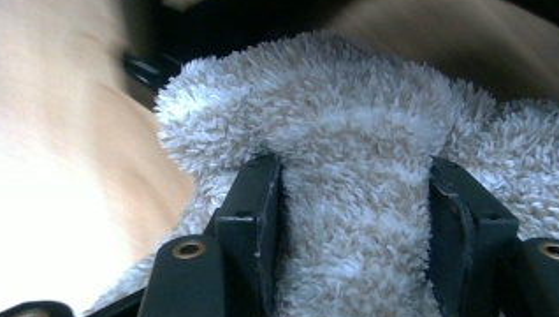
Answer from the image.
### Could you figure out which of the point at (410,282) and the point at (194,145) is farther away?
The point at (194,145).

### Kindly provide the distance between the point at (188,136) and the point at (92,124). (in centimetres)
Approximately 4.9 centimetres.

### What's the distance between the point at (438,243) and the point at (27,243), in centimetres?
Approximately 10.7 centimetres.

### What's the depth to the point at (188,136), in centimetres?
Approximately 10.2 centimetres.

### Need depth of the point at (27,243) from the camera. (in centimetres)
Approximately 10.9 centimetres.

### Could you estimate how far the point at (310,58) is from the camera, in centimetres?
Approximately 11.2 centimetres.

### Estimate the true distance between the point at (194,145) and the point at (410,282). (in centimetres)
Approximately 6.3 centimetres.

